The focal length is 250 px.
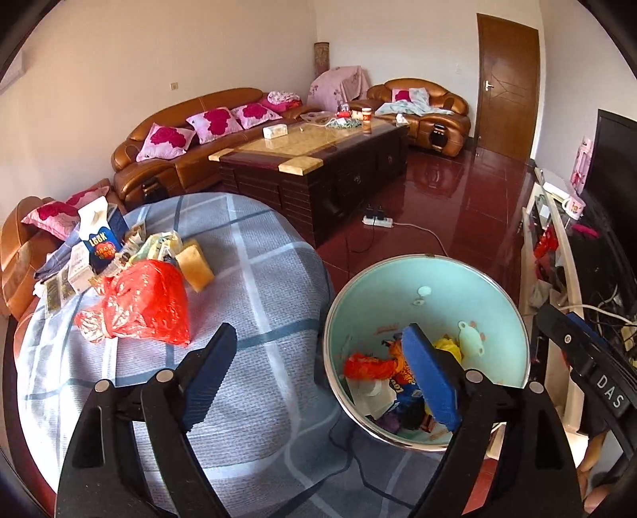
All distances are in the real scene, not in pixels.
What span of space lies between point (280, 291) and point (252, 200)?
0.22 m

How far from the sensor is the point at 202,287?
260 millimetres

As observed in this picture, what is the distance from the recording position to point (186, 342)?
20.7 cm

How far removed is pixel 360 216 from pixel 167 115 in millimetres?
2191

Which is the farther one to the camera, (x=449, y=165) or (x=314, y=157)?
(x=449, y=165)

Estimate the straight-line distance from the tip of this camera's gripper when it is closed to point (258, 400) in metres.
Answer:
0.09

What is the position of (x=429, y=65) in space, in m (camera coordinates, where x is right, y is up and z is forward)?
(1.540, 2.735, 2.341)

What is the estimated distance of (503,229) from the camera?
1.29m

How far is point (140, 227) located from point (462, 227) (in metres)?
1.54

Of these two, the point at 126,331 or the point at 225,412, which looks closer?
the point at 225,412

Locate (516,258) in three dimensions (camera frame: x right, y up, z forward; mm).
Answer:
(1147, 20, 1084)

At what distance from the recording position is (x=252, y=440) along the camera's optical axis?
0.447 feet

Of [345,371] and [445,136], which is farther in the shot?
[445,136]

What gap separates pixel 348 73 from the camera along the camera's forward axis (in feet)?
9.27

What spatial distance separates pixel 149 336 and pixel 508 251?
1589 mm

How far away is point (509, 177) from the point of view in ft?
6.37

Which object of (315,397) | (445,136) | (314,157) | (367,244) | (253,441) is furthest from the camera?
(445,136)

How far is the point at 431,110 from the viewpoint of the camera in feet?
7.00

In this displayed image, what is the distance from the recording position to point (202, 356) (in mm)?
79

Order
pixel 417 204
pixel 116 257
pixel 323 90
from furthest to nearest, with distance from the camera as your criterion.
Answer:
pixel 323 90 > pixel 417 204 > pixel 116 257

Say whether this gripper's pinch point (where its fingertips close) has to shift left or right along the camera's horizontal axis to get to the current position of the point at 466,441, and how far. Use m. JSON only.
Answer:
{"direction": "right", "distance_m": 0.038}

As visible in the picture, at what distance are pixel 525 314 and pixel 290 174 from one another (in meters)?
1.16

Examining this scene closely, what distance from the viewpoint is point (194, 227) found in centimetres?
35.7

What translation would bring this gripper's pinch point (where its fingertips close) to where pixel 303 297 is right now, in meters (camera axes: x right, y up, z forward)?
(-0.014, 0.001, 0.103)

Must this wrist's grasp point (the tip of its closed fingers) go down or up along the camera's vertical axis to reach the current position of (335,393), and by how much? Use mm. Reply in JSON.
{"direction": "down", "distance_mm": 69}

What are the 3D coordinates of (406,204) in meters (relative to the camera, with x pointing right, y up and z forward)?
(0.576, 0.377, 1.522)

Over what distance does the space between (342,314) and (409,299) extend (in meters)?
0.12
